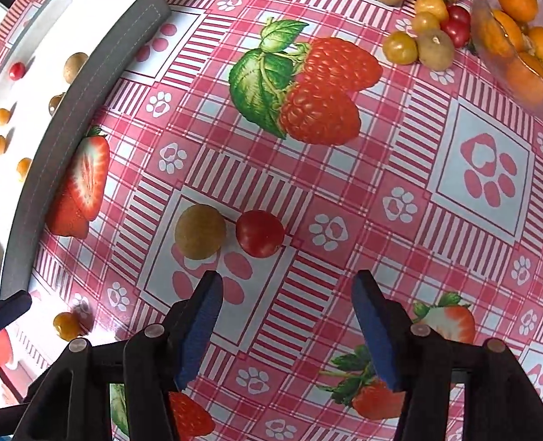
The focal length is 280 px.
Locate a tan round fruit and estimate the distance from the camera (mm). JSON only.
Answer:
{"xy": [200, 231], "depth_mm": 125}

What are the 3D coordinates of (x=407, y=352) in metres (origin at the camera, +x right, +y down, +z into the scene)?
(0.039, 0.039, 0.067)

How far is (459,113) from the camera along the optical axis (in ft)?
0.421

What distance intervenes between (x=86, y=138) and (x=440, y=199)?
0.235 m

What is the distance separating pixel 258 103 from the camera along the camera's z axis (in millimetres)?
145

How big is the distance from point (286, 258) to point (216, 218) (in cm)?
4.0

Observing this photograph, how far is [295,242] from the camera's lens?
0.139 m

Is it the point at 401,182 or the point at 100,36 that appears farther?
the point at 100,36

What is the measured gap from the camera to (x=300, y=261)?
138mm

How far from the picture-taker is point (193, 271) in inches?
5.72

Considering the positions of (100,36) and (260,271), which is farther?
(100,36)

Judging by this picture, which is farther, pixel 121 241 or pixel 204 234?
pixel 121 241

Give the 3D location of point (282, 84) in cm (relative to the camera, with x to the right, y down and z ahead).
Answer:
(0.5, -7.8, 14.4)

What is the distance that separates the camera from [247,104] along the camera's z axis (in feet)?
0.479

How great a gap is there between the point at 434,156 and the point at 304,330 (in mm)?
118

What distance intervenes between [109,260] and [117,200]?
39 mm

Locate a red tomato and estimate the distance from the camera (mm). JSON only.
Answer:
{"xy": [260, 233], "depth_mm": 125}

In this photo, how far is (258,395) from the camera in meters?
0.136

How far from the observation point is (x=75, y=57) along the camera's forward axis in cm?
14.2
